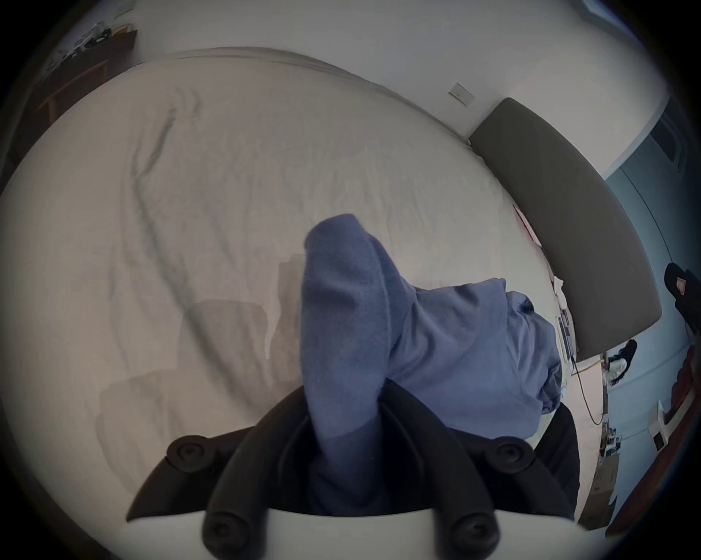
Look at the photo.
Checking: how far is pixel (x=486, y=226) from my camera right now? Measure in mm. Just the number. 366
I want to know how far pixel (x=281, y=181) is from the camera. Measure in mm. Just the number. 173
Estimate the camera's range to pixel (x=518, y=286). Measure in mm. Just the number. 329
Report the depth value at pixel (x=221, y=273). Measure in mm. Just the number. 117
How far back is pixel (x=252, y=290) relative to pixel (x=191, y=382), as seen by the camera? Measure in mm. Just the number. 39
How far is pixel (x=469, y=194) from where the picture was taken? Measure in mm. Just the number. 410
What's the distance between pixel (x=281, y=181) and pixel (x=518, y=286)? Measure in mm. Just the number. 445
